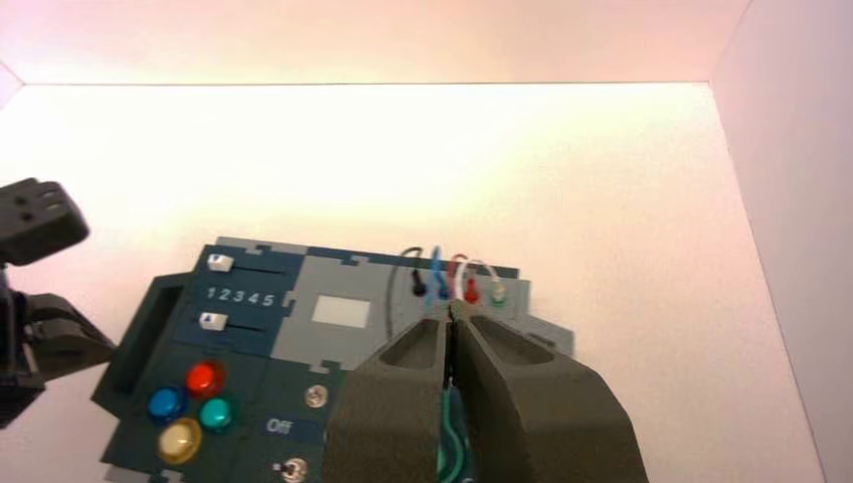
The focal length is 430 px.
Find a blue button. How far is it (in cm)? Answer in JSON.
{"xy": [167, 403], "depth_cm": 34.1}
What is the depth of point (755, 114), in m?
0.458
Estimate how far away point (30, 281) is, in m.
0.533
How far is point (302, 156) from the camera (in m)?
0.590
